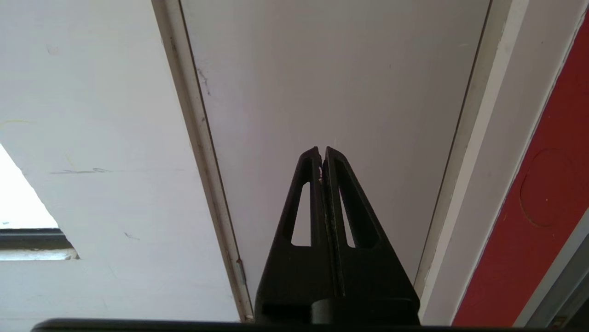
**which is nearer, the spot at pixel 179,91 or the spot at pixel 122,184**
The spot at pixel 179,91.

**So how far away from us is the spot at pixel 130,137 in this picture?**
60.9 centimetres.

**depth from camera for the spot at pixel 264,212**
75.0 centimetres.

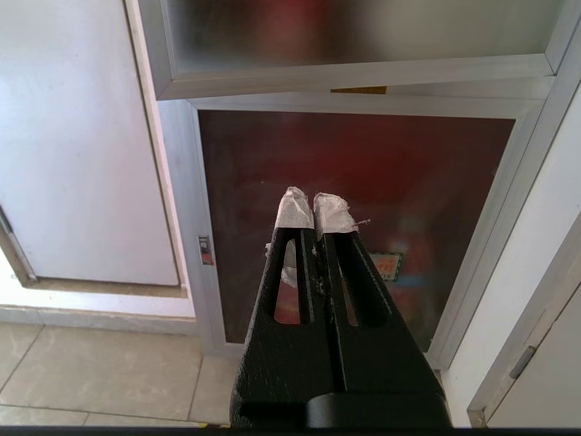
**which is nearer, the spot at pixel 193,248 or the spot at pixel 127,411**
The spot at pixel 193,248.

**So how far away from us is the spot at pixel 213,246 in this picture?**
87.8 centimetres.

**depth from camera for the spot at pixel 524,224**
76.9 centimetres.

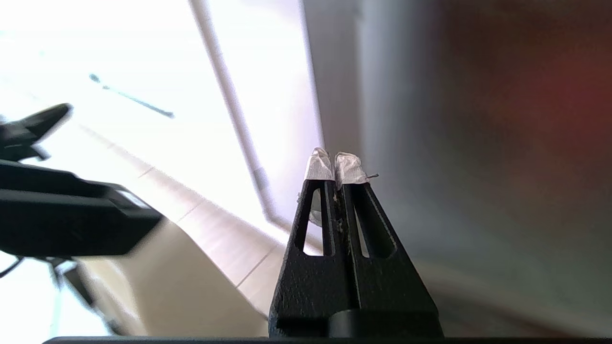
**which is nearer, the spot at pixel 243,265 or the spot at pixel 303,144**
The spot at pixel 303,144.

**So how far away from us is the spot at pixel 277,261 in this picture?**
153.6 centimetres.

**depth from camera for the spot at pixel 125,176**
220.2 centimetres.

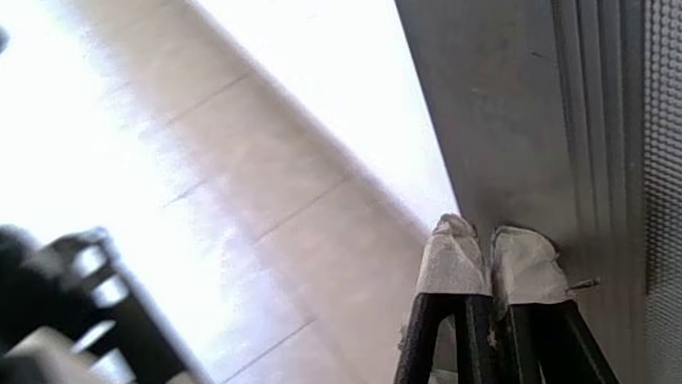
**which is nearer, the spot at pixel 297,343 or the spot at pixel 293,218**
The spot at pixel 297,343.

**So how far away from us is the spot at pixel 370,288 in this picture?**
177.7 centimetres.

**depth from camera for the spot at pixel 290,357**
171.8 centimetres.

